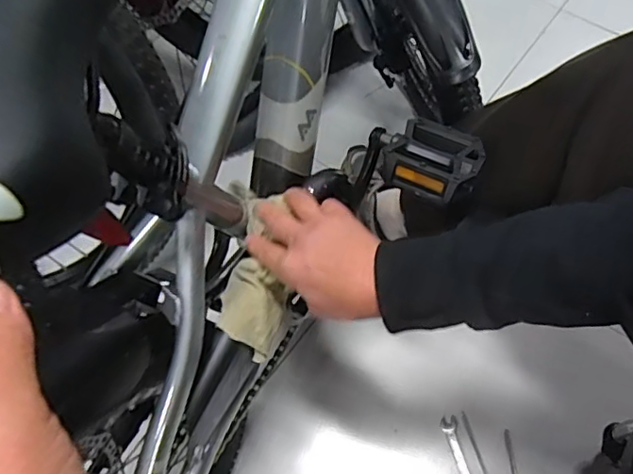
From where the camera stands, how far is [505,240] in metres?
0.37

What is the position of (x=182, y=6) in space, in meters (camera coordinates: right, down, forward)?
(-0.184, -0.329, 0.864)

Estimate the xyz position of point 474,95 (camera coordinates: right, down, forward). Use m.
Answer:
(0.196, -0.174, 0.668)

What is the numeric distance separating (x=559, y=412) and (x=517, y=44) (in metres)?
0.79

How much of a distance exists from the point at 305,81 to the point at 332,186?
0.10 meters

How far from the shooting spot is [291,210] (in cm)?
47.5

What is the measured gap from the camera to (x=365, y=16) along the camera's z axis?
707 mm

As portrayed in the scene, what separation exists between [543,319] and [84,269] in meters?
0.33

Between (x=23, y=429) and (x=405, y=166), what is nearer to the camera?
(x=23, y=429)

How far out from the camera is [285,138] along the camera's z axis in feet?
1.75

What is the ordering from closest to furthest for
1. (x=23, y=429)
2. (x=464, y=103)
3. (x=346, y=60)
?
1. (x=23, y=429)
2. (x=464, y=103)
3. (x=346, y=60)

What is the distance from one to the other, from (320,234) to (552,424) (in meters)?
0.48

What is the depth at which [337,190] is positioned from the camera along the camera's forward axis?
1.857 ft

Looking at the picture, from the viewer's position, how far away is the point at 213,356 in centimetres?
48.6

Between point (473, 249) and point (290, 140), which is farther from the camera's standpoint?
point (290, 140)

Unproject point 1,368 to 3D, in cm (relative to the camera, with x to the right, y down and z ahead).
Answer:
(-9.0, 3.9, 17.5)

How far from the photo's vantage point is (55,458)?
169 millimetres

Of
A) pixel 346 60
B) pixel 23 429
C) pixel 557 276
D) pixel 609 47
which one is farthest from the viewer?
pixel 346 60

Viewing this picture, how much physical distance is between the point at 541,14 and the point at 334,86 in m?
0.48

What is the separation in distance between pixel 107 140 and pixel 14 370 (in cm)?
20.7

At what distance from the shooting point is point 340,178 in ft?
1.90

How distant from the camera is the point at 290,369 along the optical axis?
2.432ft

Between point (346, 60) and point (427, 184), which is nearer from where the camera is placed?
point (427, 184)
